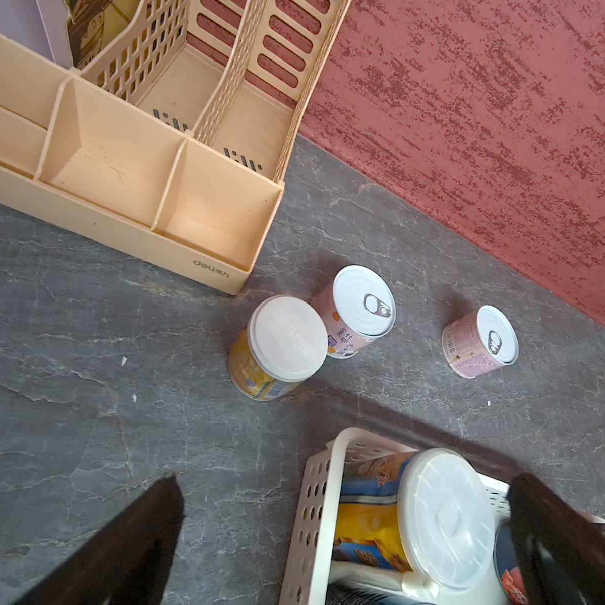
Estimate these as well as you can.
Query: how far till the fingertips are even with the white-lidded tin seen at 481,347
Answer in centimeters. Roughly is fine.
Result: 28 cm
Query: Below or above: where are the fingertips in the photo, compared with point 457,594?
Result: above
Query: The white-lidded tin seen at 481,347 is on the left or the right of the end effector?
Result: right
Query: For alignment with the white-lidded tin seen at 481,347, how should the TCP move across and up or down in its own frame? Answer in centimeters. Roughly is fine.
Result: 17 cm to the right, 15 cm down
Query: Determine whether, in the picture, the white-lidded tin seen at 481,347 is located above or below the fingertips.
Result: above
